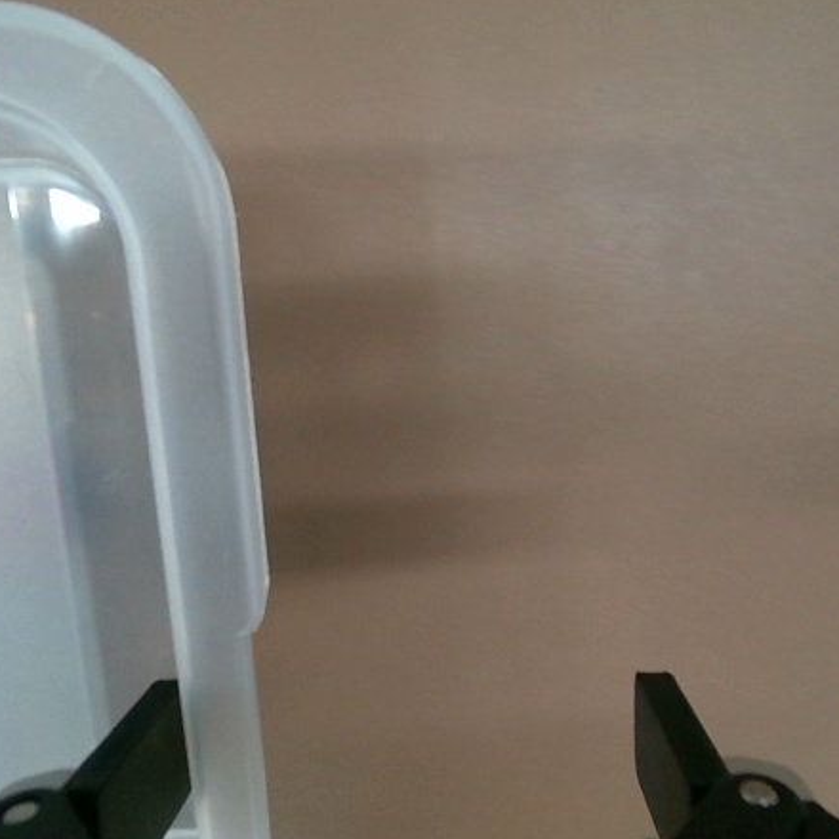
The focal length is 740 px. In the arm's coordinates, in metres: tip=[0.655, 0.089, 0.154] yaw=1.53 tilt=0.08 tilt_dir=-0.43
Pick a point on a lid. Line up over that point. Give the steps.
Lid: at (31, 563)
Going straight down, the gripper lands at: (447, 493)
Offset right in the image ≈ -0.141 m
Offset up in the image ≈ -0.006 m
Image right, in the arm's axes = (cos(yaw), sin(yaw)) = (cos(1.53), sin(1.53)) = (0.041, 0.999)
Image up, in the arm's axes = (-sin(yaw), cos(yaw)) = (-0.999, 0.041)
Move = offset right × image right + offset up × image up = -0.141 × (0.041, 0.999) + (-0.006) × (-0.999, 0.041) = (0.000, -0.141) m
New position = tip + move = (0.655, 0.089) + (0.000, -0.141) = (0.655, -0.052) m
Length of the move = √(0.000² + (-0.141)²) = 0.141 m
Lined up already (within 0.02 m)? 0.141 ≥ 0.02, so no
